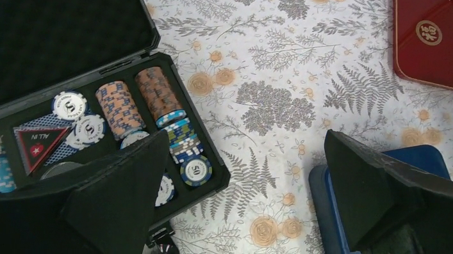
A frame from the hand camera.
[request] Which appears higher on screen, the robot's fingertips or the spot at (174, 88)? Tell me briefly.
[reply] In the picture, the spot at (174, 88) appears higher than the robot's fingertips.
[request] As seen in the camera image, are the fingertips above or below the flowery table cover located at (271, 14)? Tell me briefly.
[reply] The fingertips appear below the flowery table cover located at (271, 14) in the camera image.
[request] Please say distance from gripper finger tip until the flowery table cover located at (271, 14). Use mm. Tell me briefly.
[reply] About 391 mm from the flowery table cover.
